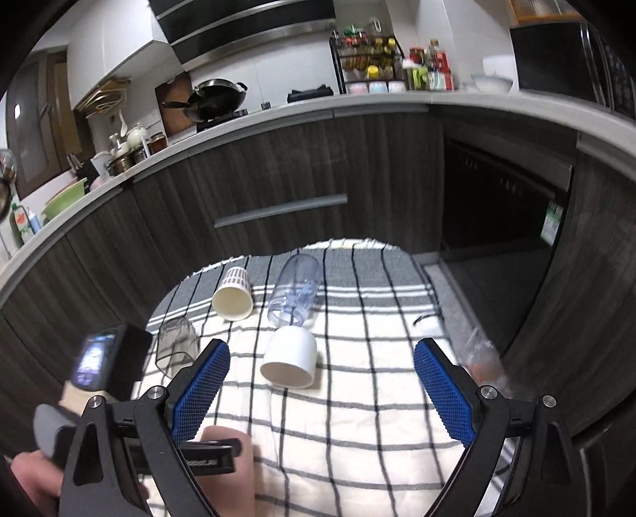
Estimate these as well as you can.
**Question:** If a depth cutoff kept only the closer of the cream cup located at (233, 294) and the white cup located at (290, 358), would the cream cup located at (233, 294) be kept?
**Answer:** no

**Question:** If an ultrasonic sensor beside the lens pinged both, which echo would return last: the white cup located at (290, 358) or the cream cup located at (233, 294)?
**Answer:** the cream cup

